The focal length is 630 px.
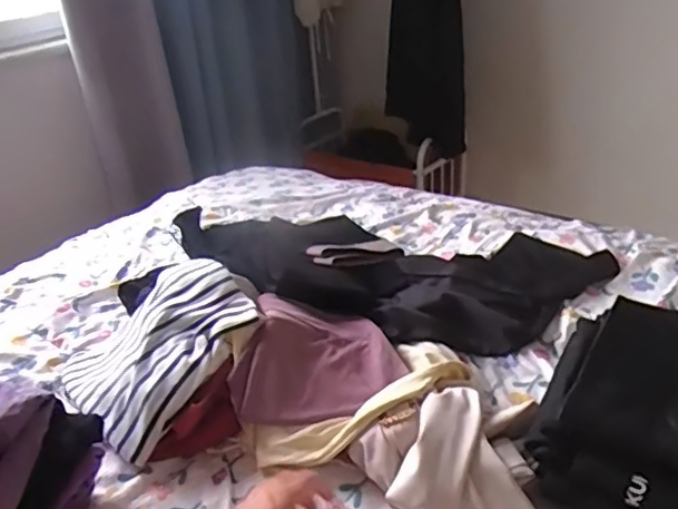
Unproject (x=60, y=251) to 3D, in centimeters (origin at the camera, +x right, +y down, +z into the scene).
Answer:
(-61.3, -0.7, 133.8)

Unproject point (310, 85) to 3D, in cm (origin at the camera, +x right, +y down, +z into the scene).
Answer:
(-12.3, -69.9, 260.2)

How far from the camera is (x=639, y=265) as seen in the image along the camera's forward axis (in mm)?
1073

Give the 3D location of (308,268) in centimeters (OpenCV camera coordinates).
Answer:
(-5.1, 2.4, 103.7)

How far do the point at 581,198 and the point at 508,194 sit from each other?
24.4 centimetres

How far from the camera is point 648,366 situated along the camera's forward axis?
602mm

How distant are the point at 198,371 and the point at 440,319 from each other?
0.364 m

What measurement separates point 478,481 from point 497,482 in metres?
0.018

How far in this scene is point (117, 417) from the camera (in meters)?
0.757

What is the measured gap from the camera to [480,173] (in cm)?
234.6

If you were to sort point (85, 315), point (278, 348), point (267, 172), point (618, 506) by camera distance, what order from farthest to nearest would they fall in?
point (267, 172) → point (85, 315) → point (278, 348) → point (618, 506)

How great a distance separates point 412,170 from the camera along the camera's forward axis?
2.275 meters

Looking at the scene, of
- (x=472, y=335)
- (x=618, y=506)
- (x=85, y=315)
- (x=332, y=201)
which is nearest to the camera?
(x=618, y=506)

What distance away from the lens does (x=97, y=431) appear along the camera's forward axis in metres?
0.673

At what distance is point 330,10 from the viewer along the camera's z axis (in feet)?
8.214

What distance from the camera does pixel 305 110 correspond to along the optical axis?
262.9 centimetres

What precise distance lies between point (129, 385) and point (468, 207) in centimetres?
81.3

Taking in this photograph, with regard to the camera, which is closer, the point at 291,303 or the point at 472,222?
the point at 291,303

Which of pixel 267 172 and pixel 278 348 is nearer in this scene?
pixel 278 348

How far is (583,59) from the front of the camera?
2193 mm

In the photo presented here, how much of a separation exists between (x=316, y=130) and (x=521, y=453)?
2074mm

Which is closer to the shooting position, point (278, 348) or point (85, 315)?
point (278, 348)

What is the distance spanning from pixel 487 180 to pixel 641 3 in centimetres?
73.6
